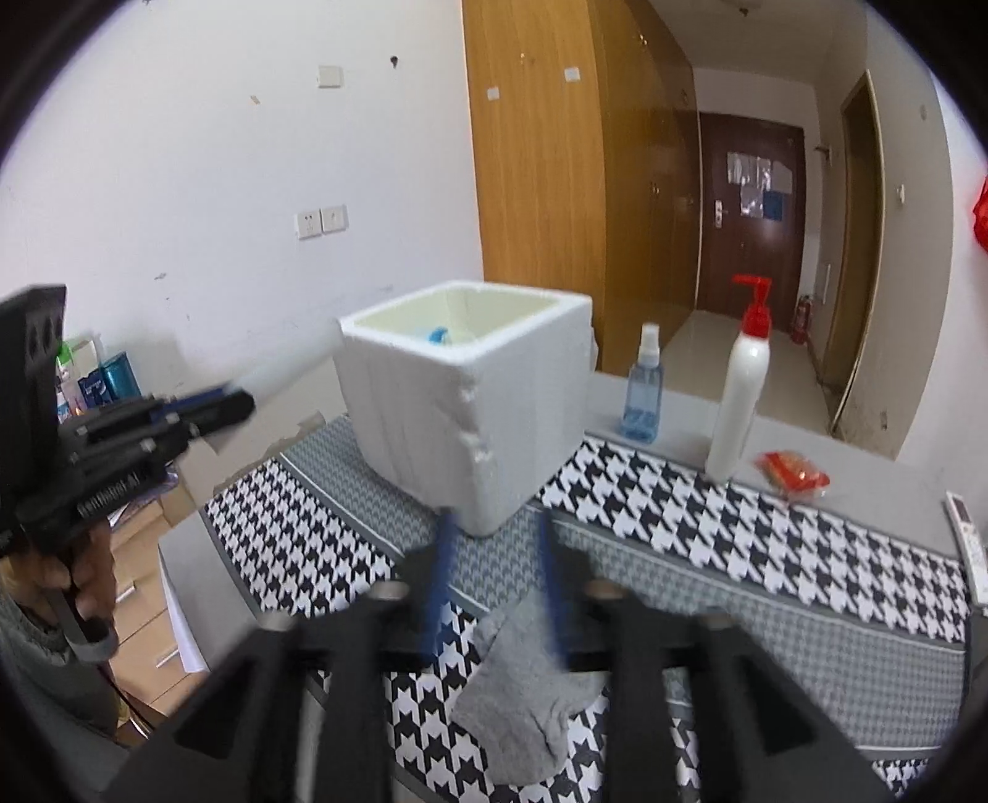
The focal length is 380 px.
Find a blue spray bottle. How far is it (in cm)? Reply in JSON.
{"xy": [642, 396], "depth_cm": 38.0}
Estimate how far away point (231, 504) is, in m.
0.351
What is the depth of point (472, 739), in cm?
16.6
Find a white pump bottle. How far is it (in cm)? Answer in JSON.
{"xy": [741, 396], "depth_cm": 28.0}
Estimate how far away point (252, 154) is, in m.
0.700
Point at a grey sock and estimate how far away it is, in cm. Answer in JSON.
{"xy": [524, 698], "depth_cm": 18.7}
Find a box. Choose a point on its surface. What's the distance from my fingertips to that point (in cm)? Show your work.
Where the fingertips would meet: at (497, 525), depth ≈ 12.9 cm
Box: at (432, 420), depth ≈ 25.9 cm
Forward = object depth - fingertip depth = 25.9 - 12.9 = 13.0 cm
Right of the fingertips ≈ -4.4 cm
Down from the fingertips ≈ -3.7 cm
Straight-line distance = sqrt(forward^2 + right^2 + down^2) = sqrt(13.0^2 + (-4.4)^2 + (-3.7)^2) = 14.2 cm
